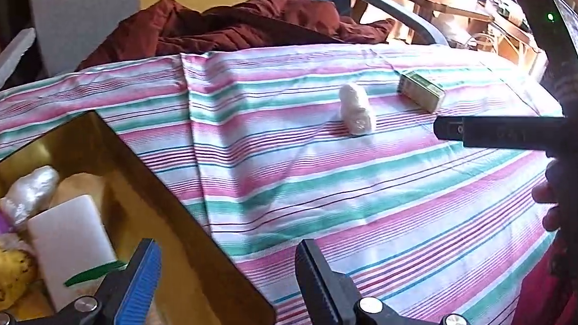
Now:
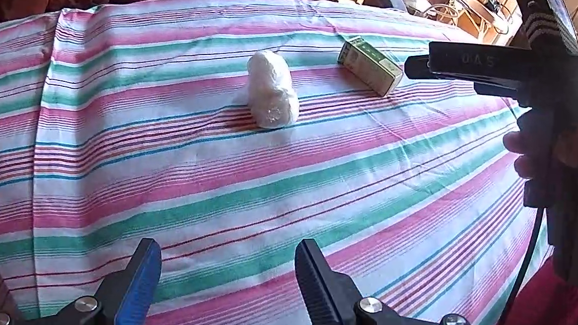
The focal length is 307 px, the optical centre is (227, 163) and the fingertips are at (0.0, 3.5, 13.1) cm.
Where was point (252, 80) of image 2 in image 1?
[343, 102]
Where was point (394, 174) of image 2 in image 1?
[444, 163]
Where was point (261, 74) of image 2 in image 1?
[349, 98]
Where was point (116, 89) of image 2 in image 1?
[248, 110]
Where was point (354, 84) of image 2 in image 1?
[409, 105]
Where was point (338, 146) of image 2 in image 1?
[405, 145]
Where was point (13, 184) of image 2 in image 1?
[180, 169]
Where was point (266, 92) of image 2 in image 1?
[354, 109]
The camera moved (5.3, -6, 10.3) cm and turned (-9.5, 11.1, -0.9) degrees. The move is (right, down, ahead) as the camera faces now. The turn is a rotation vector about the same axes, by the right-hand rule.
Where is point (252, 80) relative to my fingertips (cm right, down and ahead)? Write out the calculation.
In image 1: (343, 102)
Lens distortion: too large to triangulate
Depth ≈ 23.8 cm
Right of the camera ≈ 2.0 cm
Down from the camera ≈ -6.6 cm
Offset = (right, down, depth) - fingertips = (2.0, -6.6, 23.8) - (0.0, 3.5, 13.1) = (2.0, -10.1, 10.7) cm
Between the fingers? no
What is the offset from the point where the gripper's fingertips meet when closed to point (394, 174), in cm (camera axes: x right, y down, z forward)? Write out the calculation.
In image 1: (444, 163)
Lens distortion: large, but it mostly cancels out here
Without the rotation = (444, 163) rotated by (9.5, -11.1, 0.9) degrees = (367, 117)
Shift in y = 117 - 174 = -57 px
Pixels from centre = 117 - 163 = -46 px
Depth = (focal length · move down - pixels from centre · move ahead) / shift = (307 · (-6) - (-46) · 10.3) / (-57) = (-1842 - (-473.8)) / (-57) = -1368.2 / (-57) = 24.0 cm
Right of the camera ≈ 14.6 cm
Down from the camera ≈ 1.0 cm
Offset = (right, down, depth) - fingertips = (14.6, 1.0, 24.0) - (0.0, 3.5, 13.1) = (14.6, -2.5, 10.9) cm
Between the fingers? no
